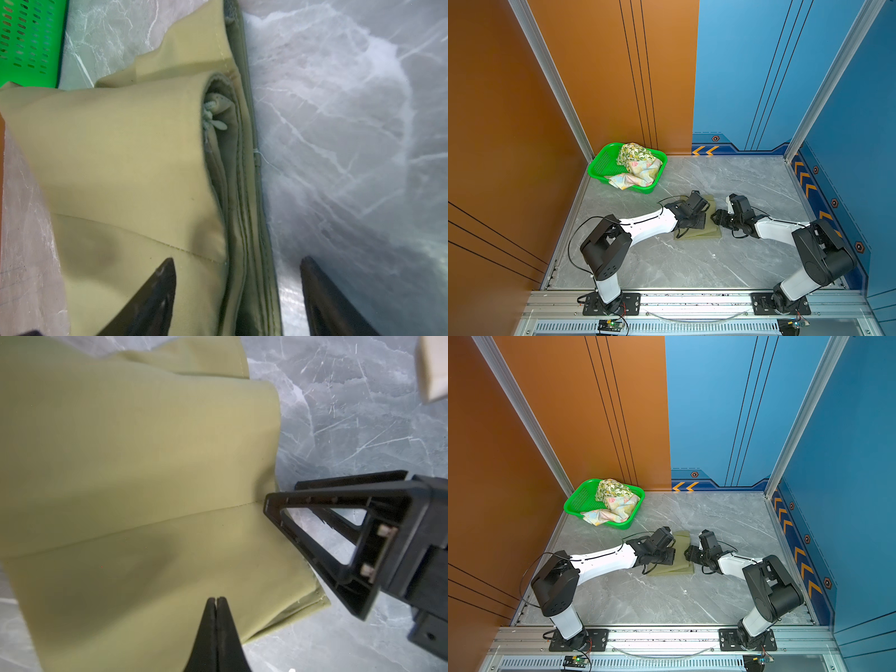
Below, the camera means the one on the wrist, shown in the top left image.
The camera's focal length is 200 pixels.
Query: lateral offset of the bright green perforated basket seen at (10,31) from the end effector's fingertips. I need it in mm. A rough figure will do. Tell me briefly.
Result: From here, 265mm to the left.
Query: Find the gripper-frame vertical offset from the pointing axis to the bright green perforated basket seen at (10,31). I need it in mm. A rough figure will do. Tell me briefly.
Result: Just 106mm up.
